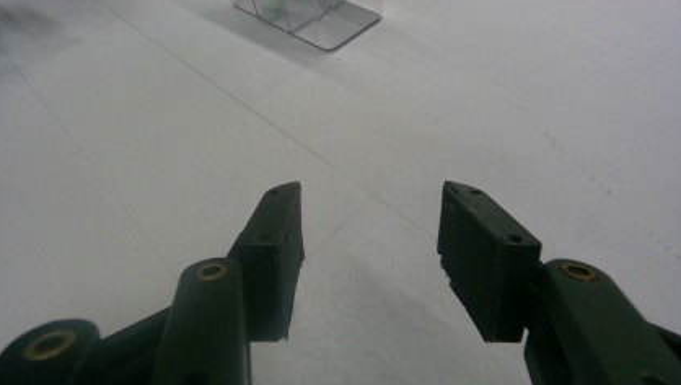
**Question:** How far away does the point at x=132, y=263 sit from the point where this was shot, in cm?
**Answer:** Roughly 16.9 centimetres.

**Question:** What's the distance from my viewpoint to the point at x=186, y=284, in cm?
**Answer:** Roughly 6.5 centimetres.

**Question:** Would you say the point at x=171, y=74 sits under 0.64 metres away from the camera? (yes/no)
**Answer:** Yes.

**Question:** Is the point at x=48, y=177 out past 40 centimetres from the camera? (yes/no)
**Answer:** No.

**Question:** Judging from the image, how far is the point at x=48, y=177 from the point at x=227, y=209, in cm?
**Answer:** Roughly 12.0 centimetres.

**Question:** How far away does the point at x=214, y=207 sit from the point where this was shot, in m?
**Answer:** Roughly 0.182 metres.

